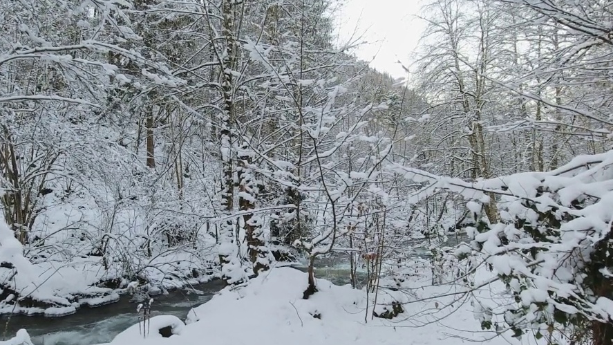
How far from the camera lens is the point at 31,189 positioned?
7733 mm

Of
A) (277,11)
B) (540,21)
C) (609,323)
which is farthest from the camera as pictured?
(277,11)

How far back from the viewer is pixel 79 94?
6194mm

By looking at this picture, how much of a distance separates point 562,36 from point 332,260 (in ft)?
28.3

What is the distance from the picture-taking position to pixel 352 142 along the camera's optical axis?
6.34m

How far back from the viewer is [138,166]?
309 inches

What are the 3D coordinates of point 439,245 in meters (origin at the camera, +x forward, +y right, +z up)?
(10.34, 3.37, -1.93)

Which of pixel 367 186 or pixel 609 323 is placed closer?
pixel 609 323

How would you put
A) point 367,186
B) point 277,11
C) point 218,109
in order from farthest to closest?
point 277,11
point 218,109
point 367,186

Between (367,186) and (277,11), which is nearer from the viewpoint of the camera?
(367,186)

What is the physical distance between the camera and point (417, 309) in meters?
6.67

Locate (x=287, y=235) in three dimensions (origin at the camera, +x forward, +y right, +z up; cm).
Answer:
(1079, -57, -181)

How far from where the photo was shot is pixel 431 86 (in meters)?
13.9

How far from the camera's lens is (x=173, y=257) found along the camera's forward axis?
376 inches

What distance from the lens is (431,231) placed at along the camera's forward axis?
10129mm

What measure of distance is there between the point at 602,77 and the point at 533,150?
36.6 feet

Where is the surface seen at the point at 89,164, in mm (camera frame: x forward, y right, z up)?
(7155, -4344, 169)

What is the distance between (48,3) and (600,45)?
657cm

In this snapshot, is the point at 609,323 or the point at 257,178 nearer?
the point at 609,323

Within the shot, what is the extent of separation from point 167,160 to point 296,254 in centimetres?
459

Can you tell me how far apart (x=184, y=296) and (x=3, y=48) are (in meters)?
5.94

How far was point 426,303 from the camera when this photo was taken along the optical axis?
6712 millimetres

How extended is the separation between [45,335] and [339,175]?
5.52m
